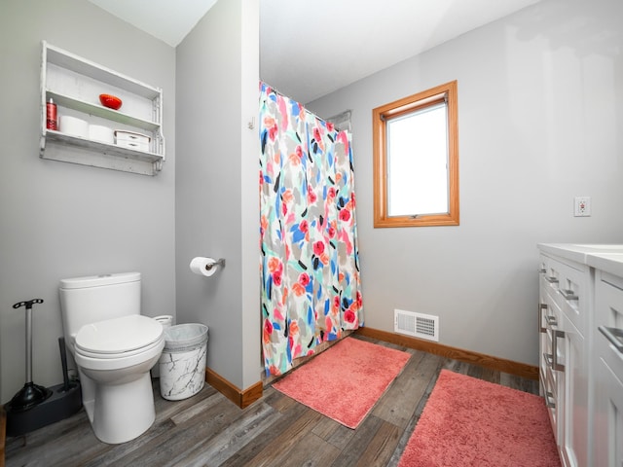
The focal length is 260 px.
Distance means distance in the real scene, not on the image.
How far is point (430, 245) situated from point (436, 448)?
128cm

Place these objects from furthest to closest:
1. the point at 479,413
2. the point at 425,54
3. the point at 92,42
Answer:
the point at 425,54 > the point at 92,42 > the point at 479,413

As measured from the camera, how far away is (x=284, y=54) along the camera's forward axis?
2.09 m

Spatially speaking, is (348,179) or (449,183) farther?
(348,179)

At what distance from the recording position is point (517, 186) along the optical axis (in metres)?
1.66

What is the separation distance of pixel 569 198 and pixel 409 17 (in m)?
1.53

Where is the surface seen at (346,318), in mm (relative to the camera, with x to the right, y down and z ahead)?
(305, 751, 2258)

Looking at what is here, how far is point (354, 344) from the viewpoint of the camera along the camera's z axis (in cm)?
216

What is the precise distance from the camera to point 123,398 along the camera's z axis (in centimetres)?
118

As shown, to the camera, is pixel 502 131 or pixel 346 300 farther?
pixel 346 300

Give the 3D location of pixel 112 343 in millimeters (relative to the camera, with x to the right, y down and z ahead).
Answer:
(-873, 485, 1124)

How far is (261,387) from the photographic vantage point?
149cm

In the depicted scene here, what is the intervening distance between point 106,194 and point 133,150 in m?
0.34

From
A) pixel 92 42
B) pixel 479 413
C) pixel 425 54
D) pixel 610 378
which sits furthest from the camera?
pixel 425 54

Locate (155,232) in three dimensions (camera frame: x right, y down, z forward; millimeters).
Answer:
(-1127, -11, 1849)

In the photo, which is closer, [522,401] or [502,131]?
[522,401]

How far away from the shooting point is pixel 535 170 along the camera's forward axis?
1.61m

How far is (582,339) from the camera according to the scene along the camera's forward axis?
67 centimetres

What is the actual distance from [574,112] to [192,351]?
2.62m

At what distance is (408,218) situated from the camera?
2.13 metres

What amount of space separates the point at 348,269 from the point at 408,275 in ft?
1.65

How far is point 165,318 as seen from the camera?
1.76m

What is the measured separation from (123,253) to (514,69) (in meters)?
2.84
